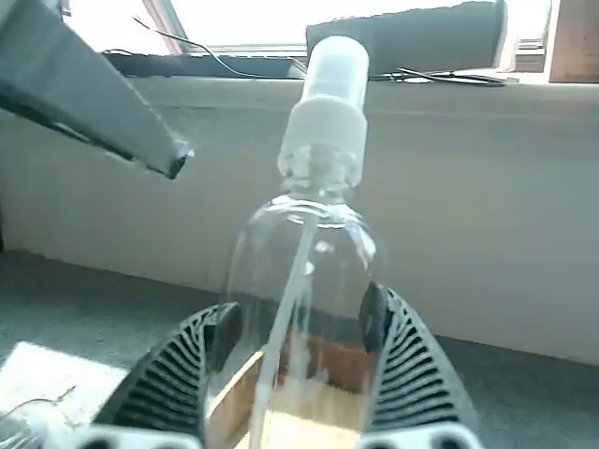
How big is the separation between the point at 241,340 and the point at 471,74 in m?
0.337

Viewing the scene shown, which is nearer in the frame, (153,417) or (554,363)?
(153,417)

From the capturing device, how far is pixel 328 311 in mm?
122

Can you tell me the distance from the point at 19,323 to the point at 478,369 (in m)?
0.493

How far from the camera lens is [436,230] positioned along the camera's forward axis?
450mm

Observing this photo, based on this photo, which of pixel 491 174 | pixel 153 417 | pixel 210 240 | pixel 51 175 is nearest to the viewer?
pixel 153 417

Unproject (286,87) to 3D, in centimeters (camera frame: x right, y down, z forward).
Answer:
(-2.4, -14.3, 44.0)

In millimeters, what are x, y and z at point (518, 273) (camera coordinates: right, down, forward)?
(213, 50, 433)

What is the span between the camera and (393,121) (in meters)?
0.435

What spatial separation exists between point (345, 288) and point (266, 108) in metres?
0.370

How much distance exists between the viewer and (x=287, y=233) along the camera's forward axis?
0.126 meters

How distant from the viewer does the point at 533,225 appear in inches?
16.44

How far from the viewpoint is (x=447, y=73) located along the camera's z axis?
376 mm

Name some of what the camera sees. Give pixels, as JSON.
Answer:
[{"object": "cable", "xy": [441, 76]}, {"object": "window", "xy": [244, 20]}]

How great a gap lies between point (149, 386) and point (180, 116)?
0.461 m

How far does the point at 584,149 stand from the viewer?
0.387 metres

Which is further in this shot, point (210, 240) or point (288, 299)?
point (210, 240)

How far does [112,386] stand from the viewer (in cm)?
36.9
